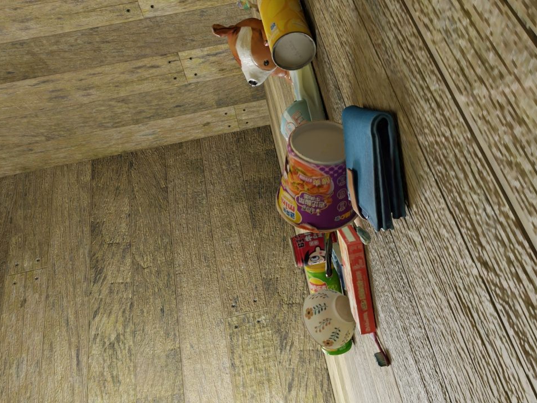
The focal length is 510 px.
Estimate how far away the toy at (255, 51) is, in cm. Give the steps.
Edge pixels: (212, 26), (290, 82)
True size across the line of sight ≈ 17.8 cm
Apparent size = √((290 - 212)² + (82 - 26)²) = 96 px
Depth = focal length · true size / apparent size = 510 · 17.8 / 96 = 94.6 cm
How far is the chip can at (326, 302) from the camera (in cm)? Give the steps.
Edge pixels: (314, 264), (337, 355)
True size across the line of sight ≈ 20.5 cm
Apparent size = √((337 - 314)² + (355 - 264)²) = 94 px
Depth = focal length · true size / apparent size = 510 · 20.5 / 94 = 111.2 cm
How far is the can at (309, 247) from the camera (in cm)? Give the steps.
Edge pixels: (290, 245), (324, 245)
True size across the line of sight ≈ 6.7 cm
Apparent size = 324 - 290 = 34 px
Depth = focal length · true size / apparent size = 510 · 6.7 / 34 = 100.5 cm
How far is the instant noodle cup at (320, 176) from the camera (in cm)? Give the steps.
Edge pixels: (315, 121), (316, 232)
True size across the line of sight ≈ 13.4 cm
Apparent size = √((316 - 315)² + (232 - 121)²) = 111 px
Depth = focal length · true size / apparent size = 510 · 13.4 / 111 = 61.6 cm
